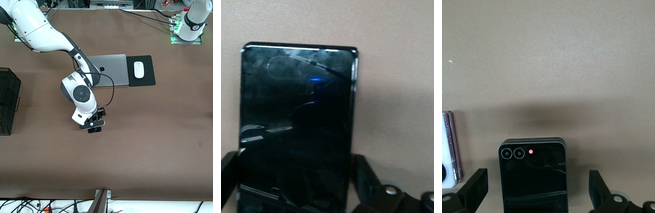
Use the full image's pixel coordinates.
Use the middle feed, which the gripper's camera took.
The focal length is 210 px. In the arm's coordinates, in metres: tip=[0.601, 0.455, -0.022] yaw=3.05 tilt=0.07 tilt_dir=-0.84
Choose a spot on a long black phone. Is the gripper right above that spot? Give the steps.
Long black phone: pixel (297, 126)
Going straight down, the gripper lands at: (297, 160)
Gap right in the picture: about 0.004 m
Gap up in the picture: about 0.034 m
Picture right, in the arm's axes = (cos(yaw), sin(yaw)) = (cos(3.05), sin(3.05)) = (-0.996, 0.091)
Picture up, in the arm's axes = (-sin(yaw), cos(yaw)) = (-0.091, -0.996)
Move = gap right * picture right + gap up * picture up = 0.004 * (-0.996, 0.091) + 0.034 * (-0.091, -0.996) = (-0.007, -0.034) m
Target = tip + move = (0.601, 0.455) + (-0.007, -0.034) = (0.594, 0.421) m
Length of the move = sqrt((-0.007)^2 + (-0.034)^2) = 0.035 m
Lined up (within 0.02 m)? 0.035 >= 0.02, so no
